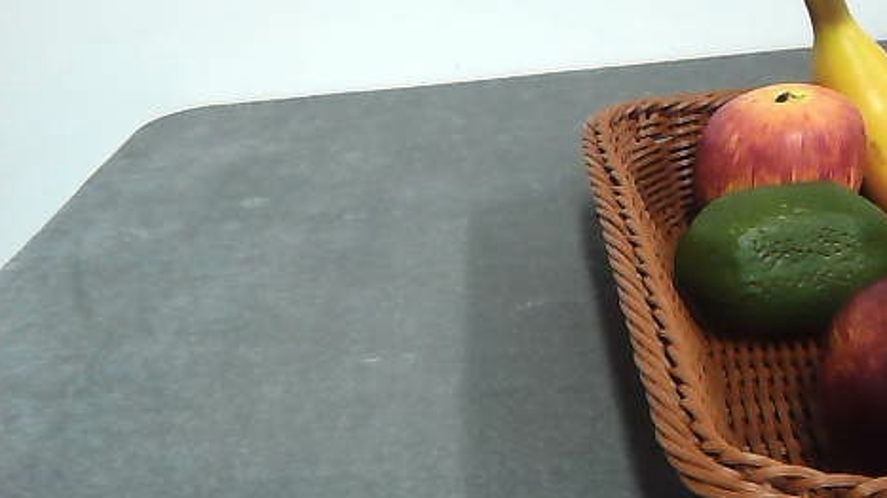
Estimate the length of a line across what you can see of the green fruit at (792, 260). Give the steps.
Actual span ≈ 5.6 cm
Edges: (784, 184), (800, 333)
Span in pixels = √((800 − 784)² + (333 − 184)²) = 150 px
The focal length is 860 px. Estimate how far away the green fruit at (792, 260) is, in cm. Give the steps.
Depth = focal length × actual span / span in pixels = 860 × 5.6 / 150 = 32.1 cm
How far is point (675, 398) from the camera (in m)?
0.235
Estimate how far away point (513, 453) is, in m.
0.311
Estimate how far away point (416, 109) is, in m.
0.663
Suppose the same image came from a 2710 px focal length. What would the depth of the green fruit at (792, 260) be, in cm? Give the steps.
Depth = focal length × actual span / span in pixels = 2710 × 5.6 / 150 = 101.2 cm
